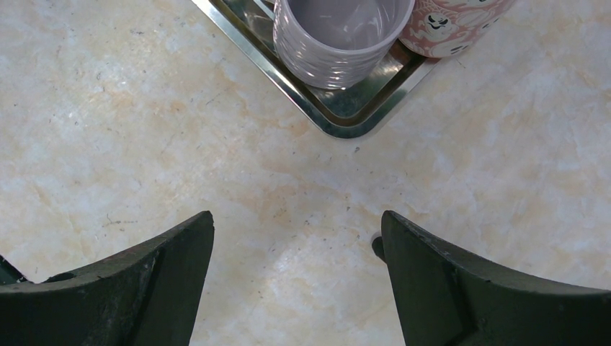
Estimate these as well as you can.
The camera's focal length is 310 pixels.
Which is further off, the spot at pixel <154, 202> or the spot at pixel <115, 270>? Answer in JSON.
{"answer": "spot at pixel <154, 202>"}
The spot at pixel <491, 287> and the spot at pixel <74, 110>: which is further from the camera? Answer in JSON.
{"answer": "spot at pixel <74, 110>"}
Please report the distance between the lens and the spot at pixel <264, 148>. (in cm) Answer in JSON.
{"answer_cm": 29.0}
what is distance of the spot at pixel <230, 76> to the camera
(in cm) Answer in JSON.
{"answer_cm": 28.3}
Estimate depth: the spot at pixel <271, 185>. (in cm) Answer in JSON.
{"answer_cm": 29.3}
